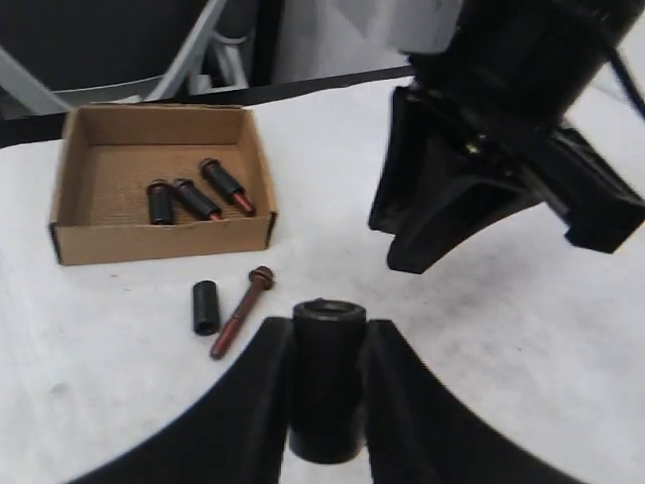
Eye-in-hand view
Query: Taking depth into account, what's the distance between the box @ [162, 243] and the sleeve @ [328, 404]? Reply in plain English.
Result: Looks like 28 cm.
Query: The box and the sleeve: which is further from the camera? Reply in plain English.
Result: The box is farther.
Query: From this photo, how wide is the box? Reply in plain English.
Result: It's about 16 cm across.
